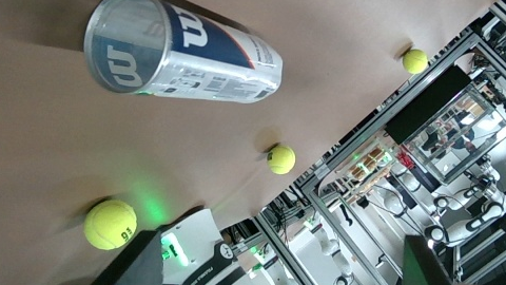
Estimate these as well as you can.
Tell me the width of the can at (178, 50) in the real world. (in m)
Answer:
0.07 m
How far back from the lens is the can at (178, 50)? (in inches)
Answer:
12 in
